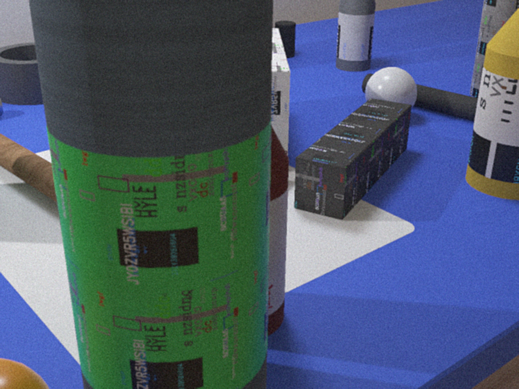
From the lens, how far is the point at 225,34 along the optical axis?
0.216m

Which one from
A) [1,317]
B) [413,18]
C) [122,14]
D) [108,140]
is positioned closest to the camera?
[122,14]

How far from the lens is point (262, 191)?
260mm

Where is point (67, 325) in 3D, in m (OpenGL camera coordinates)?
(-0.113, -0.077, -0.391)

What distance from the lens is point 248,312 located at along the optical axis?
27.5 cm

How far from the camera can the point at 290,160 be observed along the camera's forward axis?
2.019ft

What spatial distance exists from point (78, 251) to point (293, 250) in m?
0.235

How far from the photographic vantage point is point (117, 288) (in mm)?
251

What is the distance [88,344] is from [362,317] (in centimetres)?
18.3

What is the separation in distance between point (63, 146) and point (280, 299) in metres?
0.185

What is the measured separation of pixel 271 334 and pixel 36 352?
0.436 feet

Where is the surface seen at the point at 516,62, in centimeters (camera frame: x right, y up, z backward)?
(19.5, 10.0, -50.3)

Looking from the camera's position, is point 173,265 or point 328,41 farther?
point 328,41

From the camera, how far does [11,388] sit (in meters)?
0.270

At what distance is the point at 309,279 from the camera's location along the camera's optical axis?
0.438 metres

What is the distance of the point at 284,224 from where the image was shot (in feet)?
1.192

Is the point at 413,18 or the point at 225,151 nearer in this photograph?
the point at 225,151
